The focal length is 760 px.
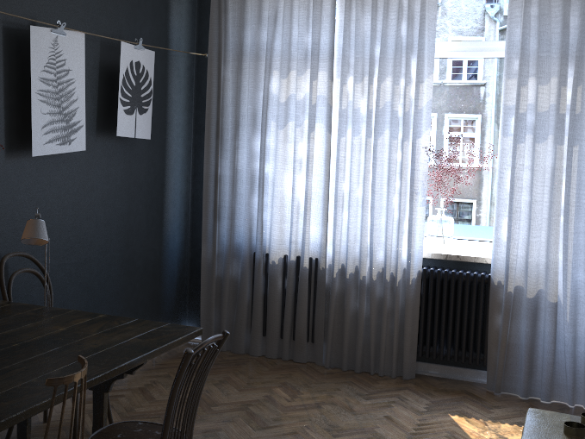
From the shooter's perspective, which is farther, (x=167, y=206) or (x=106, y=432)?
(x=167, y=206)

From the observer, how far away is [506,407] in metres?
4.64

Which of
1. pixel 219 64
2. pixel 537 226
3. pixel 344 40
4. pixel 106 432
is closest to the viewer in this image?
pixel 106 432

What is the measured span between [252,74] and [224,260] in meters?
1.34

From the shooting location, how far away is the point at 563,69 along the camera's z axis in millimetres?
4609

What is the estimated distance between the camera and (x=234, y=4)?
5319 mm

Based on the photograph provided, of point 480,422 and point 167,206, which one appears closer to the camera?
point 480,422

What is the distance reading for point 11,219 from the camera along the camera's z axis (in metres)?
3.89

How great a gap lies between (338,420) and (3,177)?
2217mm

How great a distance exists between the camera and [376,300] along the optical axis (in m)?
5.13

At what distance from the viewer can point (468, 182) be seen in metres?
5.27

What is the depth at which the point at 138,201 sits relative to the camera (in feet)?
16.6

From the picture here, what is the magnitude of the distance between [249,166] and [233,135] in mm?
251

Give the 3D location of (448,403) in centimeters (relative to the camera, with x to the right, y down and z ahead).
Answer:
(94, 111, 467)

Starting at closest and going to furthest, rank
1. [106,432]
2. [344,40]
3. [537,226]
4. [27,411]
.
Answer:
[27,411]
[106,432]
[537,226]
[344,40]

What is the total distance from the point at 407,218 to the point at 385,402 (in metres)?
1.20

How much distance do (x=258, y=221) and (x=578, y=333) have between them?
219 centimetres

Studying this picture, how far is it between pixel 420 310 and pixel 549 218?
1052 millimetres

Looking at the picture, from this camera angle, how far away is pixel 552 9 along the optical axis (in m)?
4.65

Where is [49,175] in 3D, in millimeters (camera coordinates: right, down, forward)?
(-1335, -241, 4151)

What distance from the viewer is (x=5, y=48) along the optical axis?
3.74 metres

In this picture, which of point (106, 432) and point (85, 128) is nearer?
point (106, 432)

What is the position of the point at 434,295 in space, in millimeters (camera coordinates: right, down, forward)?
(949, 506, 5159)
